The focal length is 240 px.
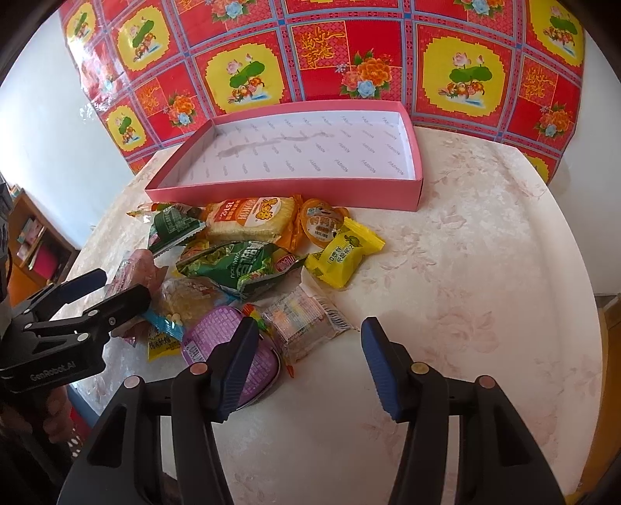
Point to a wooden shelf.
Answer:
[35, 241]

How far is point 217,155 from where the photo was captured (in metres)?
0.276

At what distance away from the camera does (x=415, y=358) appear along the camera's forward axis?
11.7cm

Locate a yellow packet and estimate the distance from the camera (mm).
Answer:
(344, 255), 144 mm

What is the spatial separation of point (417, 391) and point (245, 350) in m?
0.069

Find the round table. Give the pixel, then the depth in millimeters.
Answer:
[466, 272], 139 millimeters

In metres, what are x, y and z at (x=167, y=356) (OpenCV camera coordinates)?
(-0.104, 0.069, 0.139)

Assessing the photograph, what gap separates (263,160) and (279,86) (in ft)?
0.408

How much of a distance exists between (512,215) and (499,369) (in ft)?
0.448

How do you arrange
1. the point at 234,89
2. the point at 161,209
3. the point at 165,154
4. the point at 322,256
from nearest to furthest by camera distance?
the point at 322,256
the point at 161,209
the point at 234,89
the point at 165,154

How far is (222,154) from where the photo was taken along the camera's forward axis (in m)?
0.276

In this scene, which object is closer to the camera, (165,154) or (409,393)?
(409,393)

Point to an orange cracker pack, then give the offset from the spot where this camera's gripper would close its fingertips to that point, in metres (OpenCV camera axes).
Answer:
[248, 218], offset (-0.046, -0.067, 0.038)

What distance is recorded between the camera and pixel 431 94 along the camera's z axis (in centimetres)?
22.2

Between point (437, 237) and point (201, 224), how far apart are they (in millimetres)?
180

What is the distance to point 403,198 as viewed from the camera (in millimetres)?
167

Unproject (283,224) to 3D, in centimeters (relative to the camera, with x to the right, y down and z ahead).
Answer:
(-1.9, -2.4, 16.1)

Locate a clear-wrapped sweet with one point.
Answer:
(303, 326)

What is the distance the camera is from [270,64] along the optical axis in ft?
0.759

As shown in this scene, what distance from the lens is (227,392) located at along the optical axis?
6.8 centimetres

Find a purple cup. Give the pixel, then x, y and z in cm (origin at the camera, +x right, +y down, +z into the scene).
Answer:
[211,331], at (-5.9, 4.2, 12.7)

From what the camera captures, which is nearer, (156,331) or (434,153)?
(156,331)

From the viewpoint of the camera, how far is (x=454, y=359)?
111 millimetres
